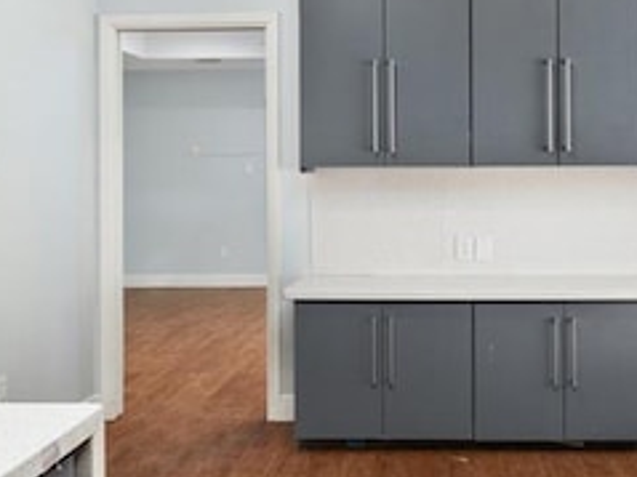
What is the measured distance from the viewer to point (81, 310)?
4.21m

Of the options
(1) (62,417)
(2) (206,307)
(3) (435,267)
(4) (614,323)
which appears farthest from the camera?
(2) (206,307)

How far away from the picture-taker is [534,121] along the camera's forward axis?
3540 millimetres

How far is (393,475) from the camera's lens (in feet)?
11.2

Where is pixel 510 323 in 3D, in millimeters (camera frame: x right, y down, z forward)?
(877, 379, 3470)

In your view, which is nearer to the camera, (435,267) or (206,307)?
(435,267)

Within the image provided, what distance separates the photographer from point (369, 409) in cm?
362

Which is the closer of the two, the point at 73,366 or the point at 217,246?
the point at 73,366

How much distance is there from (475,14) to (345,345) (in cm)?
165

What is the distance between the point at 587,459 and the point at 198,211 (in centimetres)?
613

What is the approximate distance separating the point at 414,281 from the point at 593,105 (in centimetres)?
122

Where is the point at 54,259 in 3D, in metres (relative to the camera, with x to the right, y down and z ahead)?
(-1.20, 0.08, 3.91)

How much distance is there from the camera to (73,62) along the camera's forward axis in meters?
4.04

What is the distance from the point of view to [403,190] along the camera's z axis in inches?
159

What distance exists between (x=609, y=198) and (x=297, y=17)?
73.4 inches

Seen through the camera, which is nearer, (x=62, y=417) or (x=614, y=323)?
(x=62, y=417)

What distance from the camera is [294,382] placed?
12.8ft

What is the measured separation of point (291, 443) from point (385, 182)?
4.43ft

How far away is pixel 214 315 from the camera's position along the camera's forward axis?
23.6ft

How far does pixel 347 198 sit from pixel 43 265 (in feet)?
4.76

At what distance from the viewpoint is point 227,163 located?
8807mm

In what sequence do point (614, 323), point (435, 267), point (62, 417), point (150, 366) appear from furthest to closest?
point (150, 366), point (435, 267), point (614, 323), point (62, 417)

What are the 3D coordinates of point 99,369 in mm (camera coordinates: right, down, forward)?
(-1097, 659, 4359)
